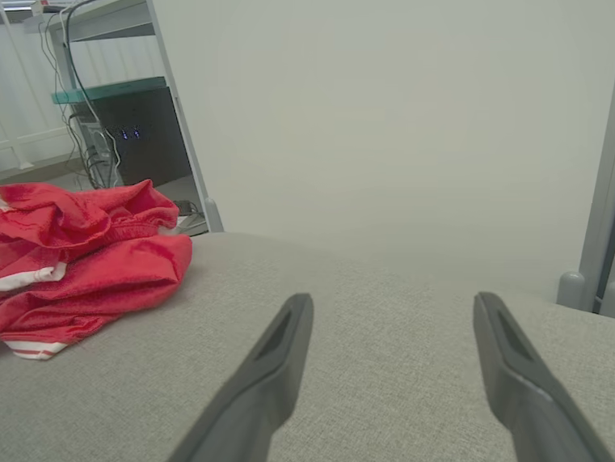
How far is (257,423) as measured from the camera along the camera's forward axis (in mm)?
71

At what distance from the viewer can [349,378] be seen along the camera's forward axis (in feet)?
0.948

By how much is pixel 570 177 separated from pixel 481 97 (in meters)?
0.185

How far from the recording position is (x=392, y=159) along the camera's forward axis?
754mm

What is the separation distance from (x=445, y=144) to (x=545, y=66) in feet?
0.628

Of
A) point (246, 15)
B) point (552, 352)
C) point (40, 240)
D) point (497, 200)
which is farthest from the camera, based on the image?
point (246, 15)

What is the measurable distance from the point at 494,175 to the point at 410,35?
26.2 cm

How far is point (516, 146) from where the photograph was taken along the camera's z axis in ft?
1.924

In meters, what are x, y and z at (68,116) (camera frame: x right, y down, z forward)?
(-0.924, -0.444, 1.798)

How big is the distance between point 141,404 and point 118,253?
0.178m

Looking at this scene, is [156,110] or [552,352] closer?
[552,352]

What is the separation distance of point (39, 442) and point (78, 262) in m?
0.188

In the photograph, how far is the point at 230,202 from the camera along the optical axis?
3.788 ft

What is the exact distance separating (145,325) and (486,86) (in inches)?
21.97

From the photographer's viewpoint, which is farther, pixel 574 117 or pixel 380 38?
pixel 380 38

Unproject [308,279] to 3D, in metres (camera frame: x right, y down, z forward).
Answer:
(0.001, 0.054, 0.452)

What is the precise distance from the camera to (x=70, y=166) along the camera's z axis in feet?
7.694

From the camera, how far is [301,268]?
486 millimetres

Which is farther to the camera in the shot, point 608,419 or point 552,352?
point 552,352

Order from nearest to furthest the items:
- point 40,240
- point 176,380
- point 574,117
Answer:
point 176,380, point 40,240, point 574,117

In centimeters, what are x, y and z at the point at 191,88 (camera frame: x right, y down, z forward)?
(-27.2, -34.2, 107.0)

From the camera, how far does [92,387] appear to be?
0.343 meters

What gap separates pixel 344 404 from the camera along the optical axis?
0.267 m
